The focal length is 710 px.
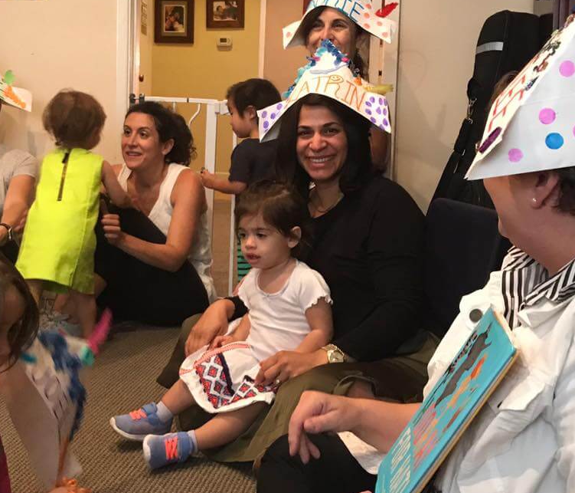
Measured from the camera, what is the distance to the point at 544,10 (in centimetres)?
273

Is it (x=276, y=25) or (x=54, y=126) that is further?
(x=276, y=25)

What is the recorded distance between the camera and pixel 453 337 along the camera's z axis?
97 cm

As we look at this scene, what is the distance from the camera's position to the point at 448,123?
3.12m

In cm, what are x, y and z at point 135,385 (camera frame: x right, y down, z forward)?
(-52, 47, 239)

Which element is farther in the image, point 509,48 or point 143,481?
point 509,48

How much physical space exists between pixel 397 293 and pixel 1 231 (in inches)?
70.3

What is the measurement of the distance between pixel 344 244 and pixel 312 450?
793mm

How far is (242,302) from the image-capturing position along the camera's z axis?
2.11 m

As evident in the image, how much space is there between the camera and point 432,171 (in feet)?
10.3

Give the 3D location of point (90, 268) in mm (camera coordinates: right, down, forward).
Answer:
(-749, 85, 2672)

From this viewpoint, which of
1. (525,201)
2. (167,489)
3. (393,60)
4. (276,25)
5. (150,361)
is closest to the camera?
(525,201)

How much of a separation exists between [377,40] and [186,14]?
144 inches

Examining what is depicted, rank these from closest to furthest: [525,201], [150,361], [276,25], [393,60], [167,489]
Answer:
[525,201]
[167,489]
[150,361]
[393,60]
[276,25]

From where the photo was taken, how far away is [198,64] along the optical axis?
21.2 ft

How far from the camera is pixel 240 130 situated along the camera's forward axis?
10.9ft

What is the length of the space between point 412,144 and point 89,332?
160cm

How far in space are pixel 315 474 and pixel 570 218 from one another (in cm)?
62

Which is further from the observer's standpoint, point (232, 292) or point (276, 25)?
point (276, 25)

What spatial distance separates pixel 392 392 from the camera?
1548 mm

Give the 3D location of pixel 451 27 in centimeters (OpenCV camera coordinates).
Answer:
(70, -93, 308)

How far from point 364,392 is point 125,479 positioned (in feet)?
2.17

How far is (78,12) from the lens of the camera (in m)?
3.36
